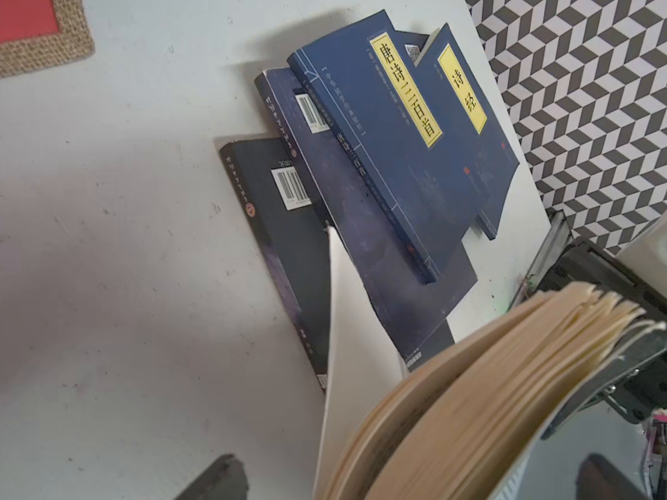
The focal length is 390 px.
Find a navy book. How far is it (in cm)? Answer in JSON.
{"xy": [417, 162], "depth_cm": 35.4}
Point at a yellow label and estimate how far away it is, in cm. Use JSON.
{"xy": [382, 43], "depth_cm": 34.8}
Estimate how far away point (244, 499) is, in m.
0.095
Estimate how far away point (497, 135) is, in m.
0.517
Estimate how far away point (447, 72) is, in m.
0.439
